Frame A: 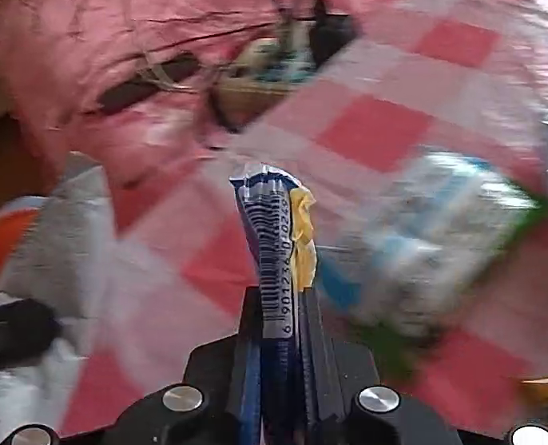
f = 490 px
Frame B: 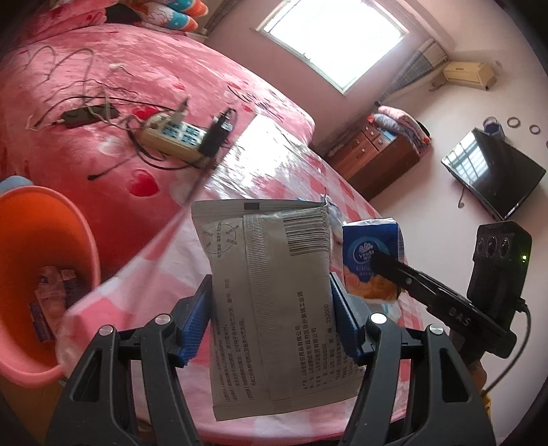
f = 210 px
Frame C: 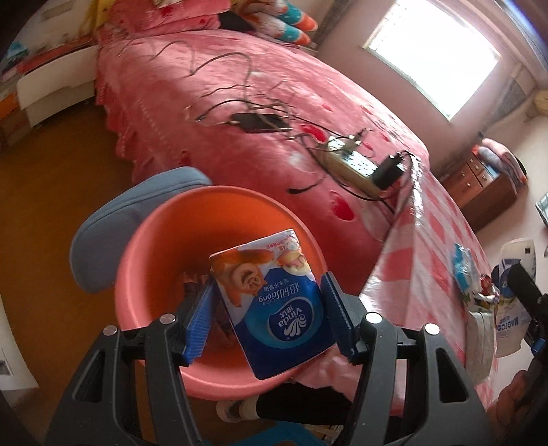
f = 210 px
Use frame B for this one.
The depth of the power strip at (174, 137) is 35.0 centimetres.
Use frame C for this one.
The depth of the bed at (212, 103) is 38.5 centimetres.
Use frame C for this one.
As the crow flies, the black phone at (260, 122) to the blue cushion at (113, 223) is 33.8 centimetres.
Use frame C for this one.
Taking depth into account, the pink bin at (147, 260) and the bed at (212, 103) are 35.9 centimetres apart.
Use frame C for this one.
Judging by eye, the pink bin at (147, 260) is 17.9 centimetres from the camera.
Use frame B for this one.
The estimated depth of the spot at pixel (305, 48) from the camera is 195.6 centimetres.
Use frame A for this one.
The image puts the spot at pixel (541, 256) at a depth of 20.4 centimetres.
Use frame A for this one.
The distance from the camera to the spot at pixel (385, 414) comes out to 7.6 centimetres.
